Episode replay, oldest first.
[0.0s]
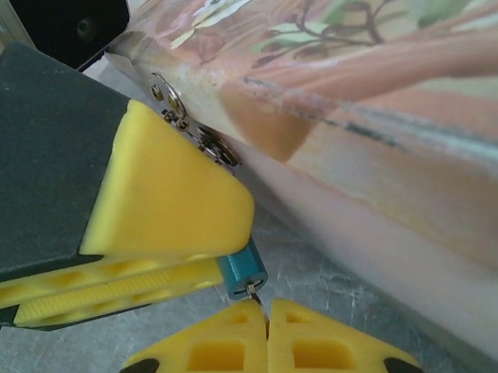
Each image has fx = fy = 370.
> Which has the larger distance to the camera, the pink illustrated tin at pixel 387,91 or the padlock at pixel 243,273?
The padlock
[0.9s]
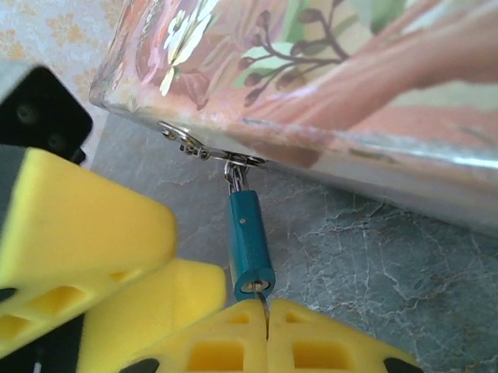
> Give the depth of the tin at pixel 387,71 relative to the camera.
Around 4.6 cm
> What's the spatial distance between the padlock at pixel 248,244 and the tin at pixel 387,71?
Around 6.1 cm
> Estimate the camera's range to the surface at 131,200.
Around 9.4 cm
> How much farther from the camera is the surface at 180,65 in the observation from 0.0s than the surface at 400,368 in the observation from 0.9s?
3.8 cm
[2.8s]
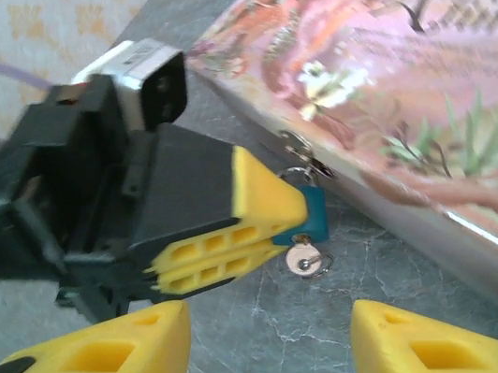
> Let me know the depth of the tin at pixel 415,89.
Around 13.6 cm
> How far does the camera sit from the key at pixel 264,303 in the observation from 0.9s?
Around 8.8 cm
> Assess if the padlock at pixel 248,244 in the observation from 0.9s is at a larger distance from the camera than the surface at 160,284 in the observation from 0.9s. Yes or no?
No
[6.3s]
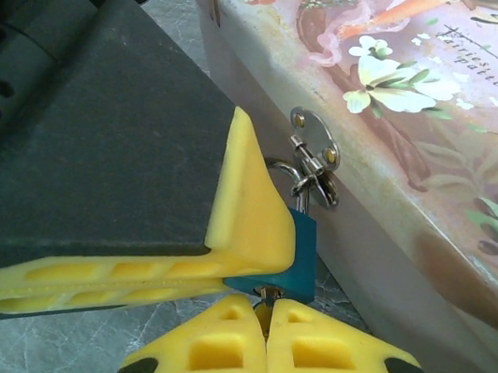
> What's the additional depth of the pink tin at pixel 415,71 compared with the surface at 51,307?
Around 2.7 cm
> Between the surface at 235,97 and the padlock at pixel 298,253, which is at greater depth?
The surface at 235,97
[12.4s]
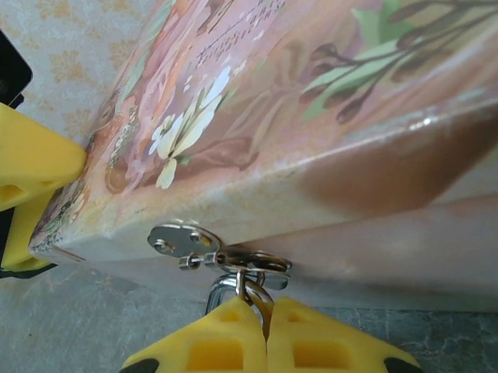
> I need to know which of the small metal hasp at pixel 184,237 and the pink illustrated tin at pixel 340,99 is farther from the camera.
The small metal hasp
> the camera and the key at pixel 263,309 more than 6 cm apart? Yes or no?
Yes
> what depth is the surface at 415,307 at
Around 10.7 cm
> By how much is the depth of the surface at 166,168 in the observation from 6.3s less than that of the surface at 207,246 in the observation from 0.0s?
2.1 cm
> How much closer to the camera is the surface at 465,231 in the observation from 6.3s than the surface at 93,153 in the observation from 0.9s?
52.5 cm
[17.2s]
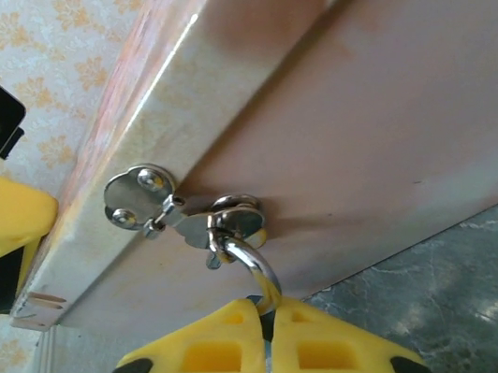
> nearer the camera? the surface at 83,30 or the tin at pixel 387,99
The tin at pixel 387,99
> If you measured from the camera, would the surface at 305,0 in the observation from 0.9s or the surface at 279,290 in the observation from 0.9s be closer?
The surface at 305,0 in the observation from 0.9s
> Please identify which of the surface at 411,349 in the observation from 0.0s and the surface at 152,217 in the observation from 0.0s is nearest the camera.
The surface at 152,217 in the observation from 0.0s
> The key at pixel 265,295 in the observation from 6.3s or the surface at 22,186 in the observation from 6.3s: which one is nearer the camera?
The surface at 22,186 in the observation from 6.3s
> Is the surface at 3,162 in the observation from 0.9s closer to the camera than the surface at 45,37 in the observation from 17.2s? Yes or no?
Yes
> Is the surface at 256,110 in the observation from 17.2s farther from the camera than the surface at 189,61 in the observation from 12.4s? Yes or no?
No
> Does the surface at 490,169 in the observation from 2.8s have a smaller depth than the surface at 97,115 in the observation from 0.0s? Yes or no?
No
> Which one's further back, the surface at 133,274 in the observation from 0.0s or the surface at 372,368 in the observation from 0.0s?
The surface at 133,274 in the observation from 0.0s
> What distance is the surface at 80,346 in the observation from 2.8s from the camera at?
Around 7.2 cm
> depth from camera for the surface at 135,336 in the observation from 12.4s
Around 23.0 cm
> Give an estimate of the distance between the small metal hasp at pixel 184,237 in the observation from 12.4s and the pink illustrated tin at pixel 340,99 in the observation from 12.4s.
Around 4.9 cm
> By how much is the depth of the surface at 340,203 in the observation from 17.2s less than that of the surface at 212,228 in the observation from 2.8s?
4.4 cm
